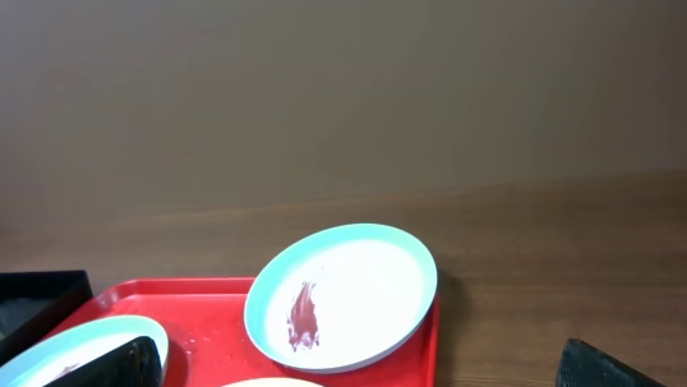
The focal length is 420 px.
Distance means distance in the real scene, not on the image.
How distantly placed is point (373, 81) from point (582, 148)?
303 mm

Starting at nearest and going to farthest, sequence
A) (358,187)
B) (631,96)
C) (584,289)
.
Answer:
(584,289) → (631,96) → (358,187)

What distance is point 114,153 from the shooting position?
730 millimetres

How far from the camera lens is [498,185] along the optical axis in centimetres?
59.5

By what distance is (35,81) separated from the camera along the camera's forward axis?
27.45 inches

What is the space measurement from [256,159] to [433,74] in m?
0.304

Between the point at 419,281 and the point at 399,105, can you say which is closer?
the point at 419,281

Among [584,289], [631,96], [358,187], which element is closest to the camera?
[584,289]

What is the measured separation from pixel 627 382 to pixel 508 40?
20.89 inches

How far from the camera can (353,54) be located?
1.868 feet

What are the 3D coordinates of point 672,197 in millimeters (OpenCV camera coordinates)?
(390, 4, 472)

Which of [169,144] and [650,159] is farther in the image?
[169,144]

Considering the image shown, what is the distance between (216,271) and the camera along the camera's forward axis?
52.6cm

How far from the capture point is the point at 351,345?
0.340m

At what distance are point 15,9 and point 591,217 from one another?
85.7cm

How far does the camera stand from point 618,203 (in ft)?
1.588

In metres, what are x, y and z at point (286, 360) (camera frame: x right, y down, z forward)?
(-0.046, 0.136, 0.335)

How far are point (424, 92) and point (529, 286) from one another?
0.994 feet

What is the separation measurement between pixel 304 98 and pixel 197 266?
27.7cm

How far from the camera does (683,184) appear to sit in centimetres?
49.5

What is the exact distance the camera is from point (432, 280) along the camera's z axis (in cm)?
36.5

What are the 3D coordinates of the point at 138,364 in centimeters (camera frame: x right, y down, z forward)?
(-4.3, 3.6, 8.7)

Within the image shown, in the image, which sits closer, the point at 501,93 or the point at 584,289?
the point at 584,289
